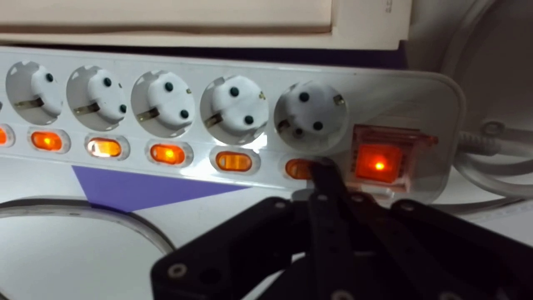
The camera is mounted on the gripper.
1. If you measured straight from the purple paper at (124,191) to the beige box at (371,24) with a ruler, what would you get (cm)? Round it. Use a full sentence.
As the crow flies, the purple paper at (124,191) to the beige box at (371,24) is 21 centimetres.
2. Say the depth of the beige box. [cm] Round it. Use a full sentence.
The beige box has a depth from the camera of 16 centimetres.
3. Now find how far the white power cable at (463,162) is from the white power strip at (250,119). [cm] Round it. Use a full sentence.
The actual distance between the white power strip at (250,119) and the white power cable at (463,162) is close to 13 centimetres.
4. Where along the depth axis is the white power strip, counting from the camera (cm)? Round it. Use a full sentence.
Relative to the camera, the white power strip sits at a depth of 19 centimetres.
